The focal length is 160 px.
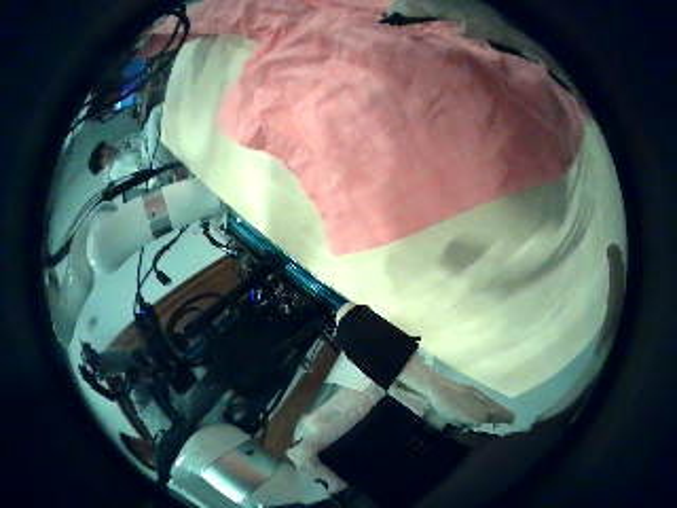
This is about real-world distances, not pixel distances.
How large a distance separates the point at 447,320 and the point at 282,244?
0.663ft

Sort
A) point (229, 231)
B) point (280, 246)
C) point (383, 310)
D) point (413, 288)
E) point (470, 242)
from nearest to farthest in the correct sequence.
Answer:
point (470, 242) → point (413, 288) → point (383, 310) → point (280, 246) → point (229, 231)

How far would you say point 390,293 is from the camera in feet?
0.484

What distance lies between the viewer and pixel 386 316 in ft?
0.541

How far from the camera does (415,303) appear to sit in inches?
5.46

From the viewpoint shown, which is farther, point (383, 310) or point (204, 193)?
point (204, 193)

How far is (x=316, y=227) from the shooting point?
15.3cm

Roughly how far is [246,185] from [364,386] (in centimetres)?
26.1

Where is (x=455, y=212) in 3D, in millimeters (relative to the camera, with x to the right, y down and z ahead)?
(77, -23, 83)

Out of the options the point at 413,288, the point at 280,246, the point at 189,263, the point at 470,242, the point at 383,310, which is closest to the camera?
the point at 470,242

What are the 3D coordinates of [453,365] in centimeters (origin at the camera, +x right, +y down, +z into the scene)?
(16.2, 15.6, 15.0)

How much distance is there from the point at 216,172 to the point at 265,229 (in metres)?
0.131

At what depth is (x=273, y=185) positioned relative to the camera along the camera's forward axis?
0.153m

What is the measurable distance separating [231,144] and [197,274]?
1.564m

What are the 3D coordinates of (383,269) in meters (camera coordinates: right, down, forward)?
(0.045, 0.018, 0.139)

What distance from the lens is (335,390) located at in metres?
0.129

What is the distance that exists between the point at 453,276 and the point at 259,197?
8.35 inches

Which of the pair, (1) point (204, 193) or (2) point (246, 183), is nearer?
(2) point (246, 183)

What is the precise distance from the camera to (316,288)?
27.9cm

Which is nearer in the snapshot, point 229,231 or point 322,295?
point 322,295

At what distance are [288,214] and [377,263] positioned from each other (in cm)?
10.2

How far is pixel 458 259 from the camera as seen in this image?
0.332 feet

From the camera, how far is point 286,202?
15.6 cm
